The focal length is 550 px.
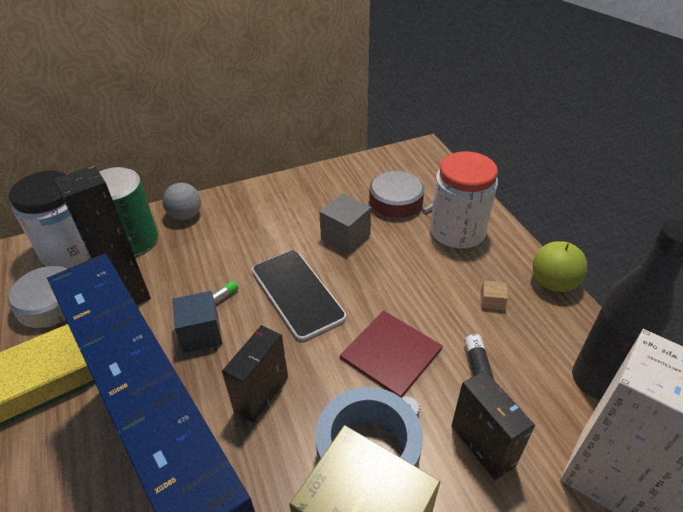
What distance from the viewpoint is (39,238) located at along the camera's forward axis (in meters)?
0.740

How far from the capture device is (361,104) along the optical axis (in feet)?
4.296

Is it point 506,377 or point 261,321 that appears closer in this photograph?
point 506,377

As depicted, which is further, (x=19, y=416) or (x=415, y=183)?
(x=415, y=183)

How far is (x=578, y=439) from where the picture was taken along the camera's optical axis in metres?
0.595

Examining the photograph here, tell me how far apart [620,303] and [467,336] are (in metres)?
0.184

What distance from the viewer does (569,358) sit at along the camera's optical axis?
2.191ft

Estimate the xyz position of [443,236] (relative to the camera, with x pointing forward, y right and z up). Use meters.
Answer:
(0.796, 0.147, 0.028)

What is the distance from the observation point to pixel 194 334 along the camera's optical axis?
665mm

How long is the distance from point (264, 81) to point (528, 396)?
0.849m

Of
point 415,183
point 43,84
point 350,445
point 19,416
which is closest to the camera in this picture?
point 350,445

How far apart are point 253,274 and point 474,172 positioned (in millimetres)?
330

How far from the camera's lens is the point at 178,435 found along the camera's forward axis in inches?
15.92

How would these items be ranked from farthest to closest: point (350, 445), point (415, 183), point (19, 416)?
point (415, 183), point (19, 416), point (350, 445)

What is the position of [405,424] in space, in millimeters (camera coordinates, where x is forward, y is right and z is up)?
(558, 65, -170)

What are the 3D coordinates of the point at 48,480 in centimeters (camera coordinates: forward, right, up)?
(57.1, -30.2, -23.1)

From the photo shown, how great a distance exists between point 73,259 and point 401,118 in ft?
7.048

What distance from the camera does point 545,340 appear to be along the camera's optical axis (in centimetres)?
68.7

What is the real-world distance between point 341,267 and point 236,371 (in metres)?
0.264

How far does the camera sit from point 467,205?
742 millimetres

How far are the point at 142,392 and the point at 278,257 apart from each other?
377mm

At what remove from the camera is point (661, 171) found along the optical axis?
2.362 m

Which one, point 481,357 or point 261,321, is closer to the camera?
point 481,357
